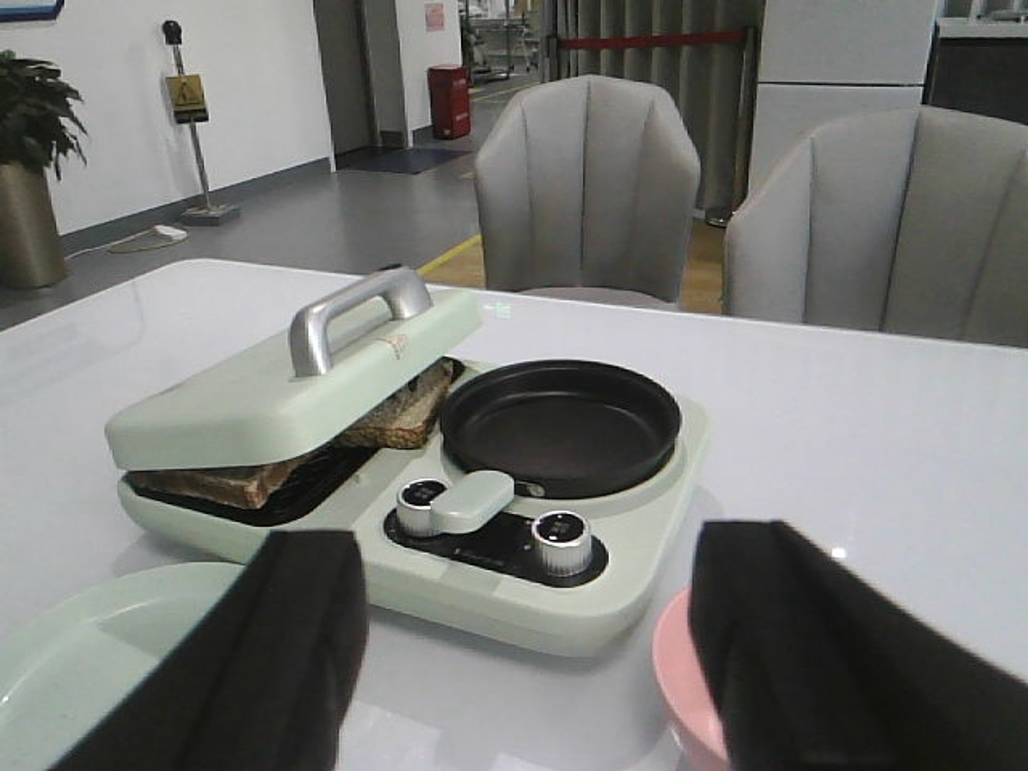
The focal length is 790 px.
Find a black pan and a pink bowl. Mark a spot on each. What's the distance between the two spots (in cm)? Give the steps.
Black pan: at (580, 429), depth ≈ 56.3 cm
Pink bowl: at (677, 665), depth ≈ 38.1 cm
Difference in the image plane ≈ 10.3 cm
Depth difference = 56.3 - 38.1 = 18.2 cm
Distance = √(difference in the image plane² + depth difference²) = √(10.3² + 18.2²) = 20.9 cm
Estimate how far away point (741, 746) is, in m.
0.09
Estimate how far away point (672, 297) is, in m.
1.75
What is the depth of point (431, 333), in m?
0.56
